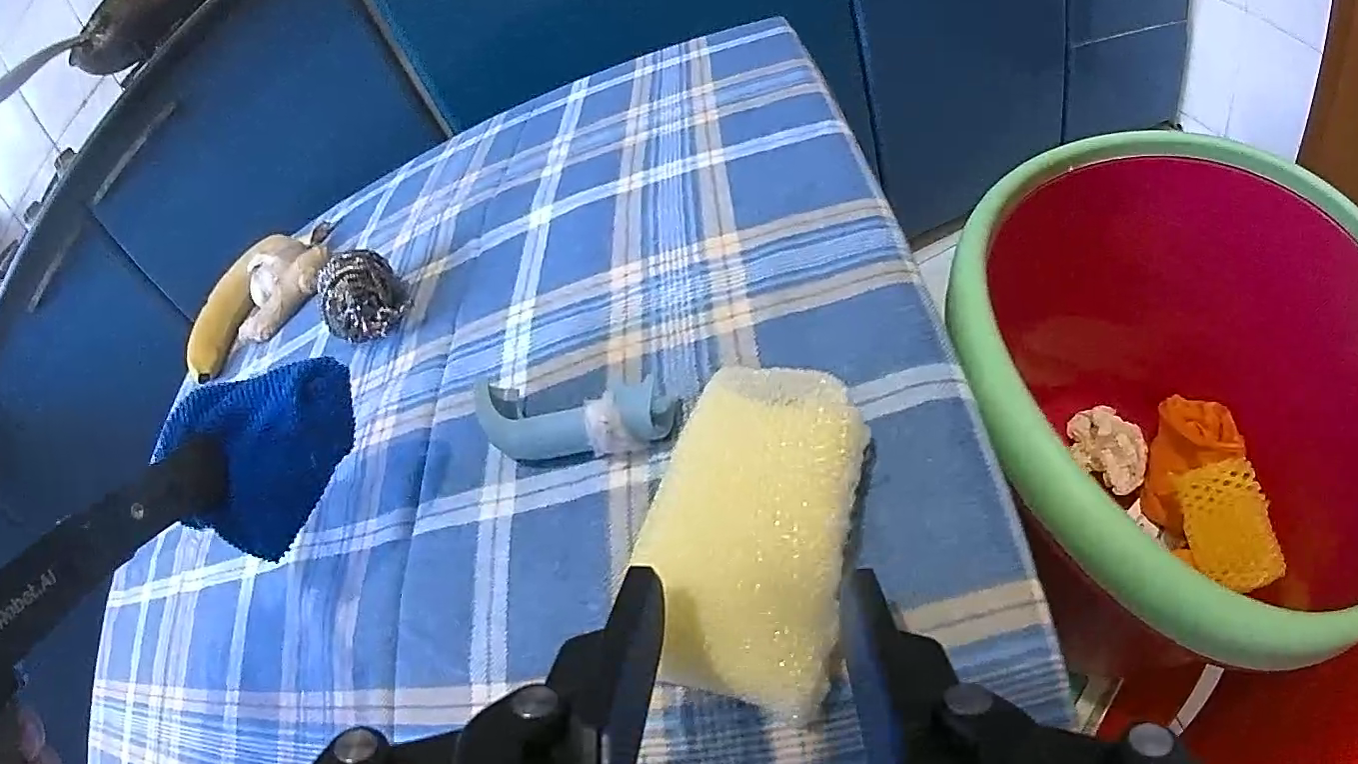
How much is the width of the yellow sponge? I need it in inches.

Approximately 2.0 inches.

